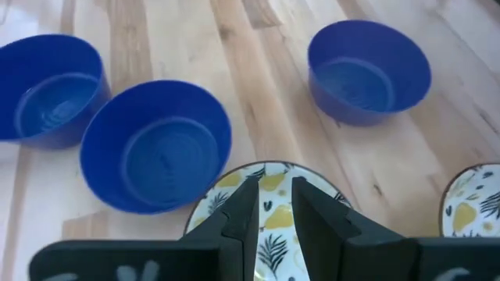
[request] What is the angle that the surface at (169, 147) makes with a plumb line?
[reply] 89°
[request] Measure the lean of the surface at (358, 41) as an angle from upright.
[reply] 20°
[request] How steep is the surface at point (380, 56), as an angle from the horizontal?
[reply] 71°
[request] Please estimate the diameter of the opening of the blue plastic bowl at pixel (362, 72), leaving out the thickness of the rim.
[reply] 110mm
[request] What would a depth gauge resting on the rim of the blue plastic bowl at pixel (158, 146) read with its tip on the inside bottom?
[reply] 38mm
